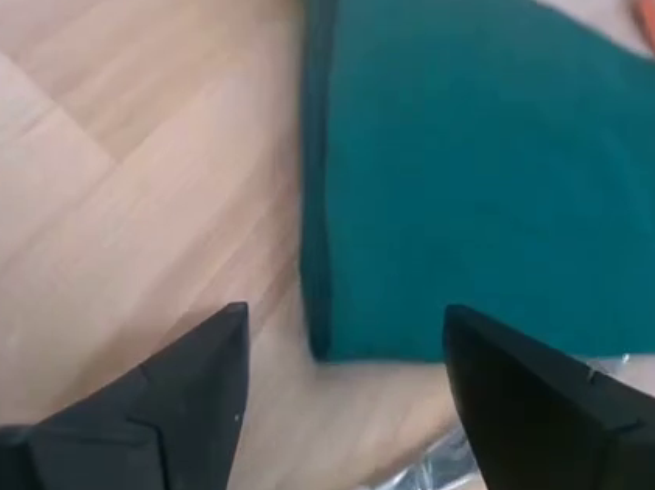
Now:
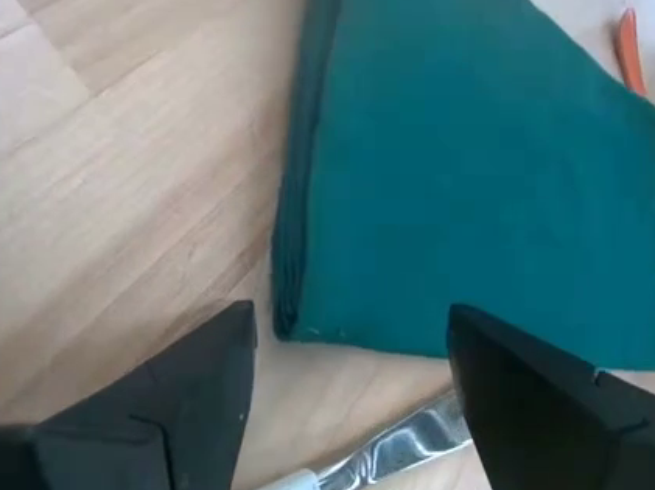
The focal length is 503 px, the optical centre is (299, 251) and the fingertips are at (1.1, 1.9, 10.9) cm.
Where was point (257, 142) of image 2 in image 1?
[269, 184]
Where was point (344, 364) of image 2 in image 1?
[388, 380]
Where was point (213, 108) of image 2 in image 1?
[225, 157]
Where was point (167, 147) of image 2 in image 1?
[187, 198]
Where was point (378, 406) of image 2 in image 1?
[427, 420]
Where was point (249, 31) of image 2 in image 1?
[248, 85]
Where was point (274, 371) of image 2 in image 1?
[321, 392]
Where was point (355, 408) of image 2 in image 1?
[404, 423]
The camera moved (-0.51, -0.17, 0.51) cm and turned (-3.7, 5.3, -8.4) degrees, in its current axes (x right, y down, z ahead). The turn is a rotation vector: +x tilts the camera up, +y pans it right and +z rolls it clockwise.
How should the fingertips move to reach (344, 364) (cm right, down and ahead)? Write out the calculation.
Same point in image 1: (388, 380)
Lens distortion: small
Corrected for the turn = (388, 380) rotated by (3.7, -5.3, 8.4) degrees = (323, 353)
Shift in x = 323 - 344 = -21 px
Pixels from centre = 323 - 299 = 24 px
Depth = (focal length * move right - pixels from centre * move ahead) / shift = (503 * (-0.51) - 24 * 0.51) / (-21) = (-256.53 - 12.24) / (-21) = -268.77 / (-21) = 12.8 cm
Right of the camera = (x - centre x) * depth / focal length = (344 - 299) * 12.8 / 503 = 1.1 cm
Down from the camera = (y - centre y) * depth / focal length = (364 - 251) * 12.8 / 503 = 2.9 cm
Offset = (right, down, depth) - fingertips = (1.1, 2.9, 12.8) - (1.1, 1.9, 10.9) = (0.0, 1.0, 1.9) cm
Would the fingertips close on that exact spot? maybe
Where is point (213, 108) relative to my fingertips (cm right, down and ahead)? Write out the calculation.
Same point in image 1: (225, 157)
Lens distortion: small
Corrected for the turn = (225, 157) rotated by (3.7, -5.3, 8.4) degrees = (193, 107)
Shift in x = 193 - 213 = -20 px
Pixels from centre = 193 - 299 = -106 px
Depth = (focal length * move right - pixels from centre * move ahead) / shift = (503 * (-0.51) - (-106) * 0.51) / (-20) = (-256.53 - (-54.06)) / (-20) = -202.47 / (-20) = 10.1 cm
Right of the camera = (x - centre x) * depth / focal length = (213 - 299) * 10.1 / 503 = -1.7 cm
Down from the camera = (y - centre y) * depth / focal length = (108 - 251) * 10.1 / 503 = -2.9 cm
Offset = (right, down, depth) - fingertips = (-1.7, -2.9, 10.1) - (1.1, 1.9, 10.9) = (-2.8, -4.8, -0.8) cm
Would the fingertips close on that exact spot? no
